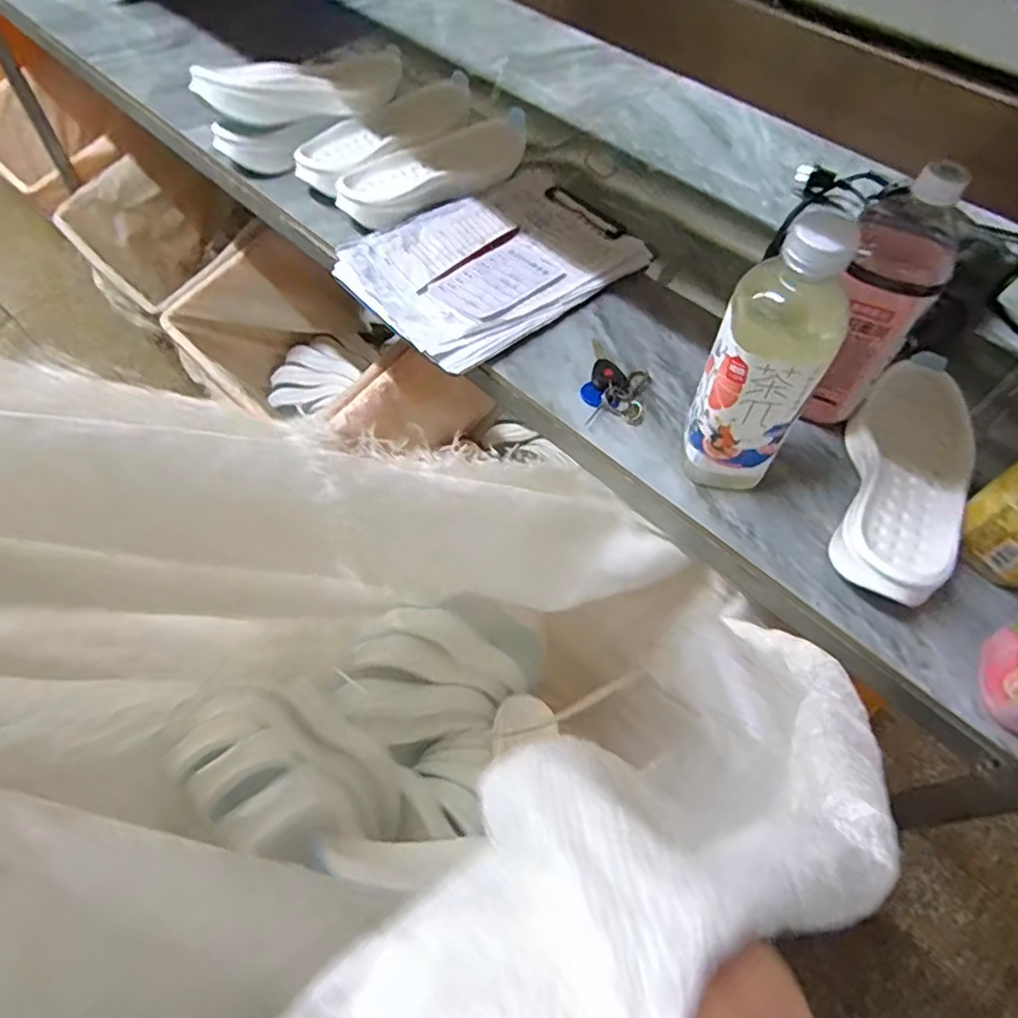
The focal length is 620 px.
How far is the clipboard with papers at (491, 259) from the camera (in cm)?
69.6
